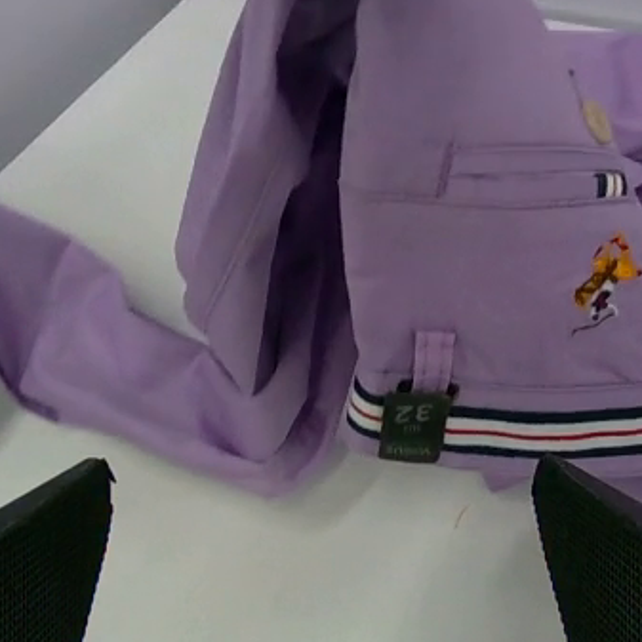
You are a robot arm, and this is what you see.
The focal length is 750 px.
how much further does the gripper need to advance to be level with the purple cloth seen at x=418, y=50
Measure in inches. 4.6 in along the approach axis.
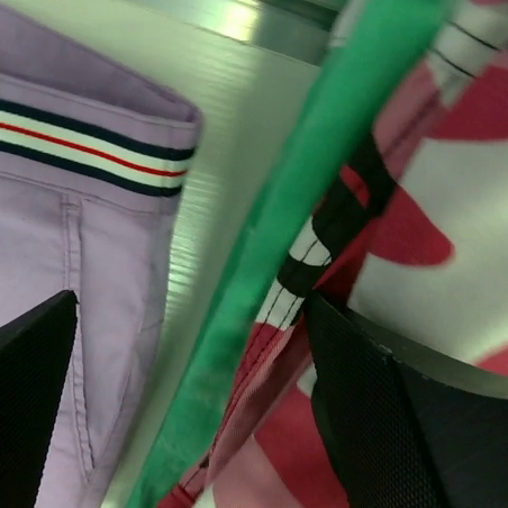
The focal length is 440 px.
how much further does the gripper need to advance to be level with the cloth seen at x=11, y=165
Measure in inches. 2.1 in along the approach axis.
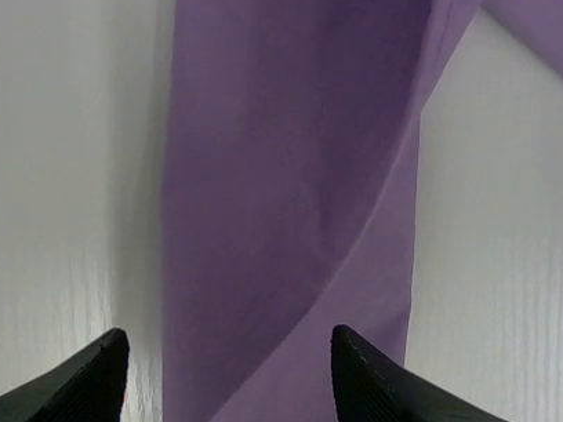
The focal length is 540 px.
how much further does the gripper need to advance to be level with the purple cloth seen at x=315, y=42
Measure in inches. 4.3 in along the approach axis.
